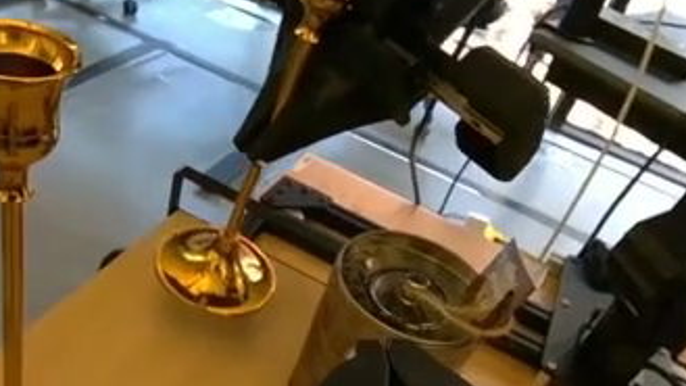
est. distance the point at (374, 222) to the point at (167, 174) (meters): 1.583
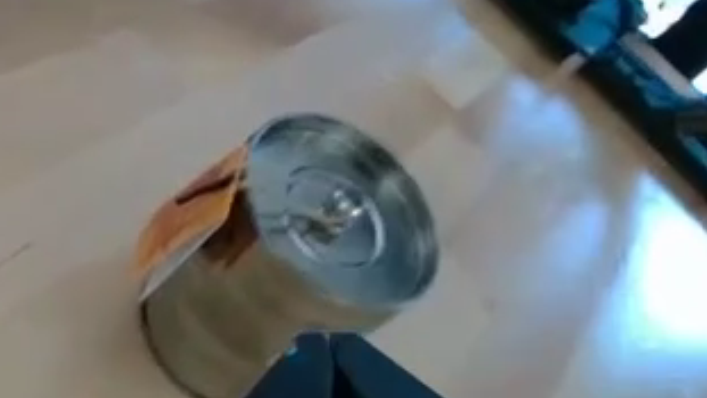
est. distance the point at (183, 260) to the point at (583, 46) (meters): 0.471
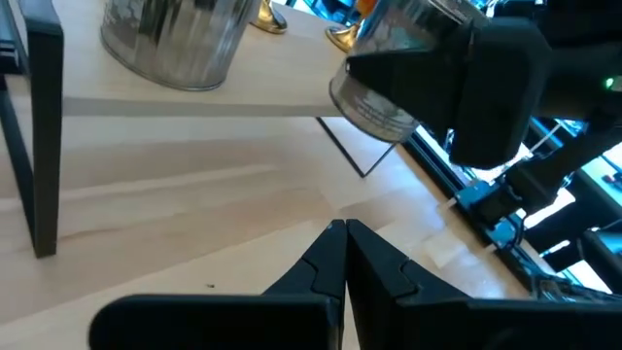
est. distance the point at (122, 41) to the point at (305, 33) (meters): 0.244
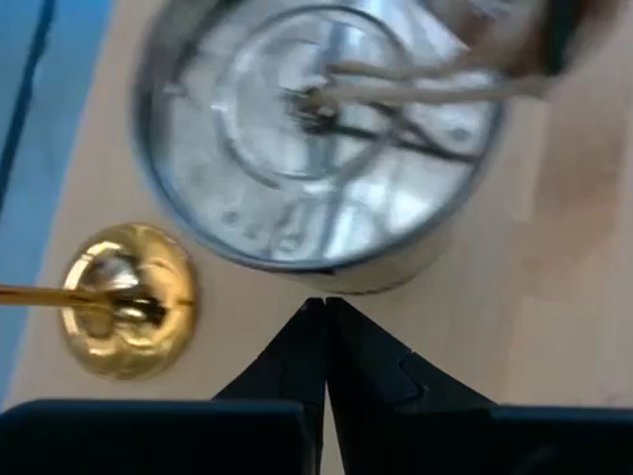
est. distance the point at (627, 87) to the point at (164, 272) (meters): 0.315
